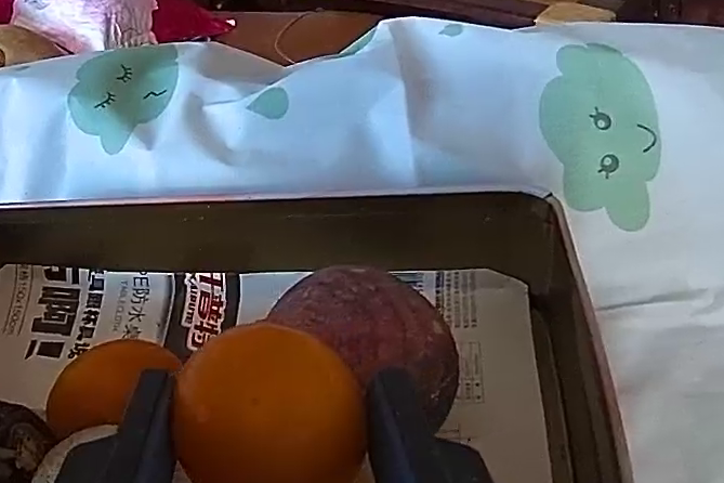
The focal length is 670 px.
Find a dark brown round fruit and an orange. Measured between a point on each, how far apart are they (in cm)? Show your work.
Dark brown round fruit: at (365, 313), depth ~ 14.7 cm
Orange: at (268, 420), depth ~ 10.3 cm
Difference in the image plane ~ 2.4 cm
Depth difference = 14.7 - 10.3 = 4.4 cm
Straight-line distance = sqrt(difference in the image plane**2 + depth difference**2) = sqrt(2.4**2 + 4.4**2) = 5.0 cm
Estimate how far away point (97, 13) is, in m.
1.248
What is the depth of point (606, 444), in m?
0.113
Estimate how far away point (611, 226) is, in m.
0.200
